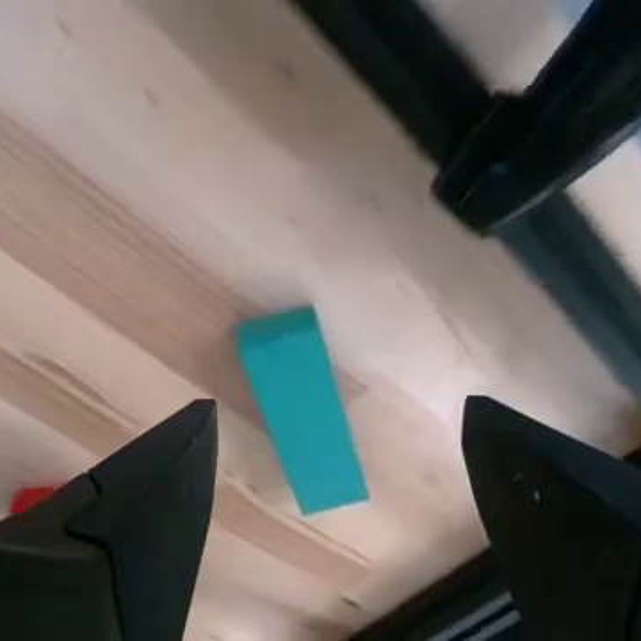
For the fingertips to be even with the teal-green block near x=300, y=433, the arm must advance 5.9 cm.
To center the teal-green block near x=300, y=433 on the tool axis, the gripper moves 0.8 cm to the left and 3.9 cm down.
